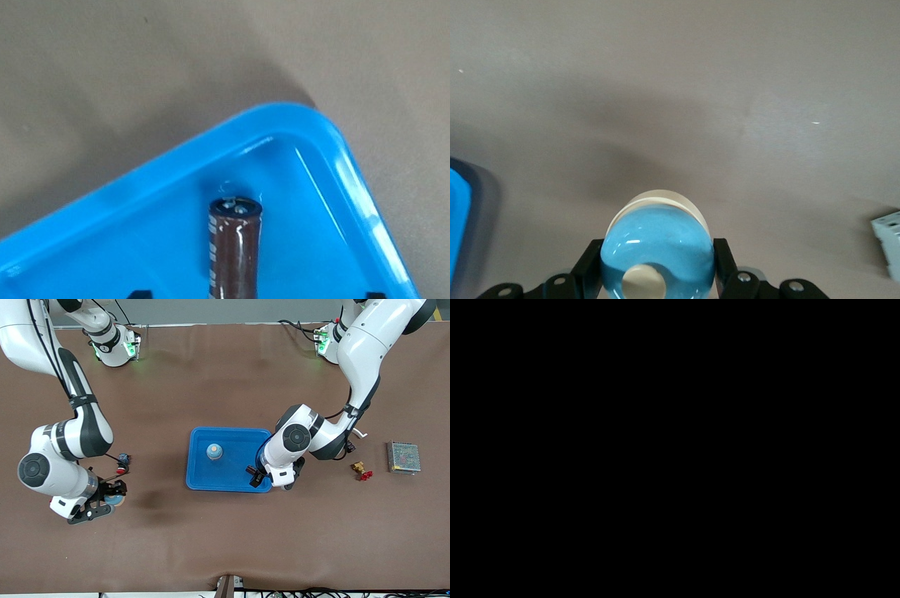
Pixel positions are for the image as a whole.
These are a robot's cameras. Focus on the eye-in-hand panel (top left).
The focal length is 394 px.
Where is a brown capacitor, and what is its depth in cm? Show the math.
Pixel: (233, 256)
Edge pixels: (209, 256), (258, 256)
Size in pixels = 258 - 209 = 49 px
Physical size ≈ 2.6 cm
Depth = focal length × physical size / size in pixels = 394 × 2.6 / 49 = 20.9 cm
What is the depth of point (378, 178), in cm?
23.2
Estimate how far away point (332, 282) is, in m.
0.25
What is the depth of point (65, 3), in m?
0.20
